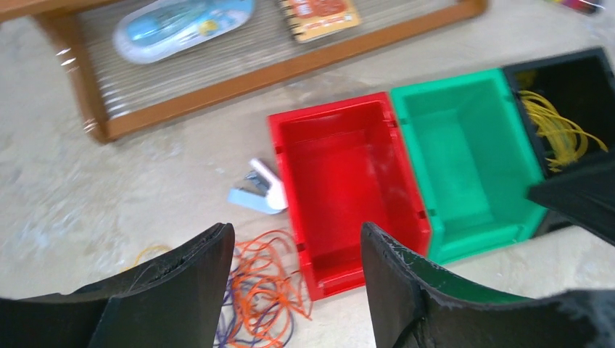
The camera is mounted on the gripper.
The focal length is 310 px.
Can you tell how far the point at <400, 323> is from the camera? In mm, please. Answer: 84mm
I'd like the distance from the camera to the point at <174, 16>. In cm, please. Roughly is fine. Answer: 36cm
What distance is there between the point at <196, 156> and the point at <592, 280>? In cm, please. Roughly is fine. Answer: 48cm
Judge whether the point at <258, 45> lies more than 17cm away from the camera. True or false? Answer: True
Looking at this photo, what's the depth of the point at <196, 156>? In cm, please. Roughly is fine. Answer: 36cm
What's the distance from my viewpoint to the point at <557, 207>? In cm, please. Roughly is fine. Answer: 25cm
